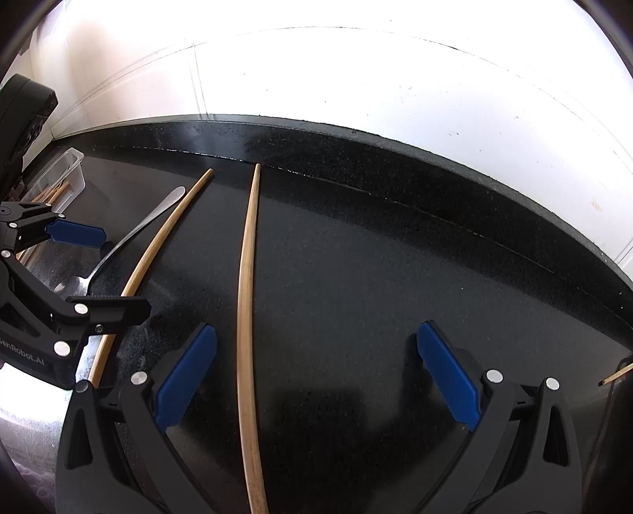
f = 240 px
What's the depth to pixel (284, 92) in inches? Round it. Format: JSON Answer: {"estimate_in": 7}
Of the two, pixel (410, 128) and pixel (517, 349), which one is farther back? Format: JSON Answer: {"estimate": "pixel (410, 128)"}
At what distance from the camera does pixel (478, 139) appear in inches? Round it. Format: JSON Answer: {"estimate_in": 6}
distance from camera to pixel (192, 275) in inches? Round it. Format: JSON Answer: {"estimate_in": 5}
